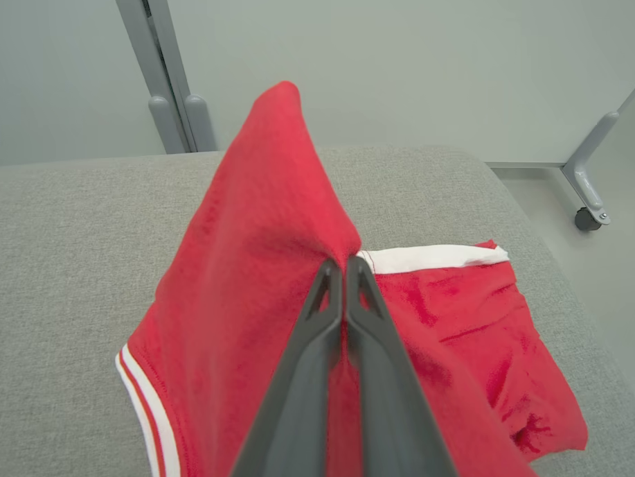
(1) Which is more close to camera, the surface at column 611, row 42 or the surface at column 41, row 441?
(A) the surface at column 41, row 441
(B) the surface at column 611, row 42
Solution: A
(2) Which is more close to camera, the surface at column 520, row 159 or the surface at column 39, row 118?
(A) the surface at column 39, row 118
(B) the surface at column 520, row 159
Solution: A
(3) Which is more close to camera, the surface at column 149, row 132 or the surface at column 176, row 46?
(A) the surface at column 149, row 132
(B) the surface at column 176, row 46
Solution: B
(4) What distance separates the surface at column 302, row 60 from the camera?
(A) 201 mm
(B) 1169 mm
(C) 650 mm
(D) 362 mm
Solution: C
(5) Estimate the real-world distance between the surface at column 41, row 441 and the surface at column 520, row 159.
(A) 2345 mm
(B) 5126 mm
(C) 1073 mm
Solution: C
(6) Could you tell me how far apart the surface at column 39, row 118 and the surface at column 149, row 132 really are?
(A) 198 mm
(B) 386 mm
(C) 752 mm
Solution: A
